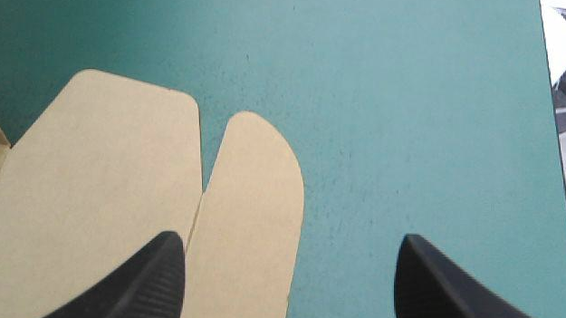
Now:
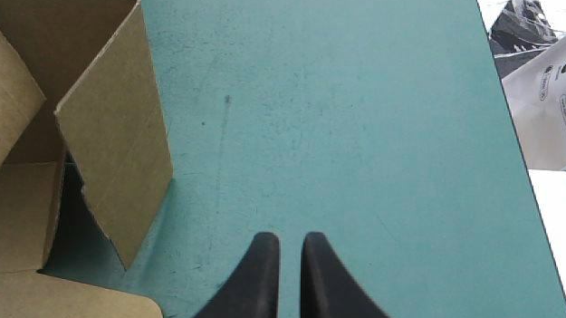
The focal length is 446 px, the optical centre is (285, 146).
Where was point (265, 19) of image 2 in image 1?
[315, 86]
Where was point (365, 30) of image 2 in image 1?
[419, 103]
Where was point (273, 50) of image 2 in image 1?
[319, 123]
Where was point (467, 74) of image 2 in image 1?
[526, 163]
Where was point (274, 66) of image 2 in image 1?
[319, 142]
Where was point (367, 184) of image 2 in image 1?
hidden
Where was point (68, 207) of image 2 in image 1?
hidden
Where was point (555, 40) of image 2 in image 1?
out of view
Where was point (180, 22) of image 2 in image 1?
[228, 86]
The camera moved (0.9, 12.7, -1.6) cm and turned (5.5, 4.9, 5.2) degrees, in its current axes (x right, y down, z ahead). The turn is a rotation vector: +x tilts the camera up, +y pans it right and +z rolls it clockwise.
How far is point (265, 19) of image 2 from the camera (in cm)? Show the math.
Match in image 1: (315, 86)
Lens distortion: small
Corrected for the turn = (315, 86) rotated by (-5.5, -4.9, -5.2) degrees = (273, 128)
Parallax in y = 128 - 19 = 109 px
Pixels from centre = 128 - 146 = -18 px
Depth = (focal length · move down - pixels from centre · move ahead) / parallax = (446 · 12.7 - (-18) · (-1.6)) / 109 = (5664.2 - 28.8) / 109 = 5635.4 / 109 = 51.7 cm
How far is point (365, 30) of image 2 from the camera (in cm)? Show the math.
Match in image 1: (419, 103)
Lens distortion: small
Corrected for the turn = (419, 103) rotated by (-5.5, -4.9, -5.2) degrees = (375, 136)
Parallax in y = 136 - 30 = 106 px
Pixels from centre = 136 - 146 = -10 px
Depth = (focal length · move down - pixels from centre · move ahead) / parallax = (446 · 12.7 - (-10) · (-1.6)) / 106 = (5664.2 - 16) / 106 = 5648.2 / 106 = 53.3 cm
